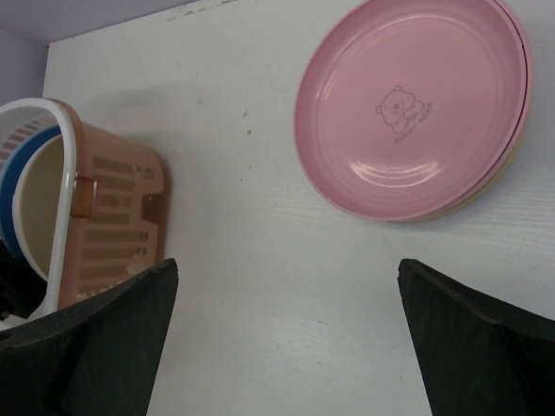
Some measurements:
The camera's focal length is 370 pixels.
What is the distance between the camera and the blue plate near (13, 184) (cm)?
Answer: 41 cm
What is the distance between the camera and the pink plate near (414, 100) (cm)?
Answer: 32 cm
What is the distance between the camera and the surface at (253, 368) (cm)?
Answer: 44 cm
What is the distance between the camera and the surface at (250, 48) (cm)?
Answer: 50 cm
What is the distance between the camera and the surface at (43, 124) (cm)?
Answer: 50 cm
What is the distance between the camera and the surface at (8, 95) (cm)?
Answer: 78 cm
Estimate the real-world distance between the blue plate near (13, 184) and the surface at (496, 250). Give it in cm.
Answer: 49 cm
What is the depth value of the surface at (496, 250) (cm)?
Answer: 32 cm
